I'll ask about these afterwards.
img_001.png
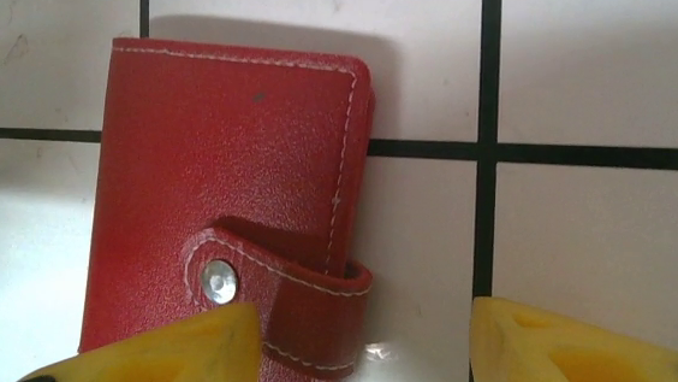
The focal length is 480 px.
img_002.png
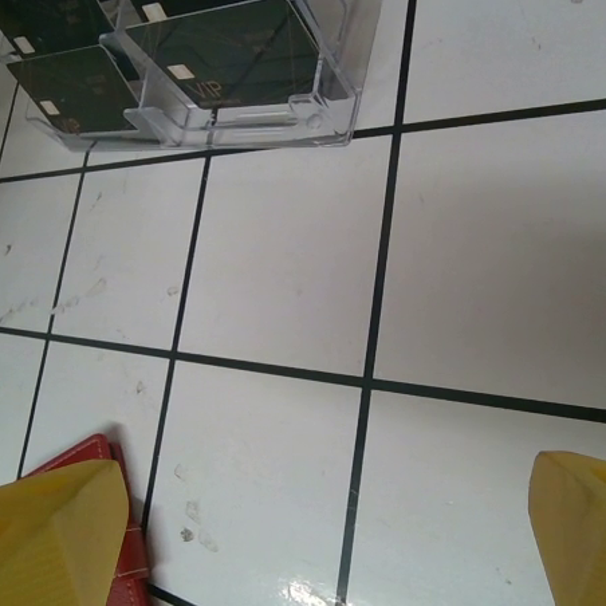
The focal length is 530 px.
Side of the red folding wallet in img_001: left.
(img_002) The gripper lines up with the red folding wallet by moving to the left.
